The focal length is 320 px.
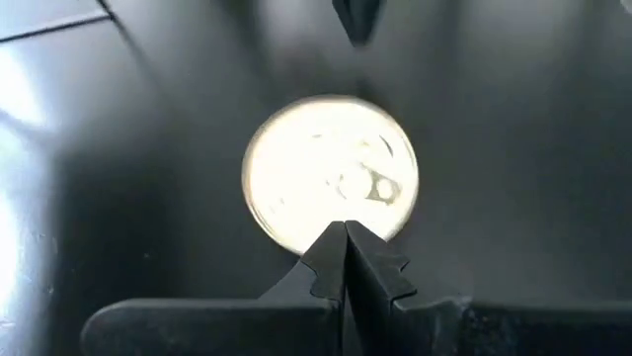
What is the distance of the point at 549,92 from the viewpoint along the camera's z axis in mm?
218

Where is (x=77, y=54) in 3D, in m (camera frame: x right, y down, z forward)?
(-0.211, -0.111, 0.278)

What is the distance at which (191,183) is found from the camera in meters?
0.214

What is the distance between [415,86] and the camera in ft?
0.755

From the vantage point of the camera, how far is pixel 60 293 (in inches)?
7.53

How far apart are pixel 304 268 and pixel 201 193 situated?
6.23 inches

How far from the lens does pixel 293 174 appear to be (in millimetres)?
205

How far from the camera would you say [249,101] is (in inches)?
9.38

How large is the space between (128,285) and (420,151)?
0.649 feet

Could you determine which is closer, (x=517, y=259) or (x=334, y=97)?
(x=517, y=259)

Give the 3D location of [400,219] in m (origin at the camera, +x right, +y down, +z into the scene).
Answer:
(0.048, 0.022, 0.185)

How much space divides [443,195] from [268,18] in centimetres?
20.7

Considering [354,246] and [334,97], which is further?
[334,97]

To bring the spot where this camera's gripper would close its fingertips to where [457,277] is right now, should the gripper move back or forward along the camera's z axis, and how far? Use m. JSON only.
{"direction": "forward", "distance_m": 0.065}

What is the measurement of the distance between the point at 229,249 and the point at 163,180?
7.1cm

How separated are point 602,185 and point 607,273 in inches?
2.08

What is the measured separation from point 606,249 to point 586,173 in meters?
0.046

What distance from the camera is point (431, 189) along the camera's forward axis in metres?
0.197

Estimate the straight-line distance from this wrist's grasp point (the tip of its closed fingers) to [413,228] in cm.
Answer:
9.1

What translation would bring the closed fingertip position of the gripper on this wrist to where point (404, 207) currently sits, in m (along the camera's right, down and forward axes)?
(0.041, -0.004, 0.078)

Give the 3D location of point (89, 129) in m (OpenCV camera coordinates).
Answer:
(-0.175, -0.040, 0.242)

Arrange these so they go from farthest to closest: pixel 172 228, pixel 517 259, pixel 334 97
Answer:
pixel 334 97, pixel 172 228, pixel 517 259

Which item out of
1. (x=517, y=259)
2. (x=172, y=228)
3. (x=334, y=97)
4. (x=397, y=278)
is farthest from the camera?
(x=334, y=97)

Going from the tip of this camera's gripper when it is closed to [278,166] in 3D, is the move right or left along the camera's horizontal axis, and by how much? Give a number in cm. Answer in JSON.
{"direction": "left", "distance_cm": 3.5}

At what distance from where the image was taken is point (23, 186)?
0.225 m

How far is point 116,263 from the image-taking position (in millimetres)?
196
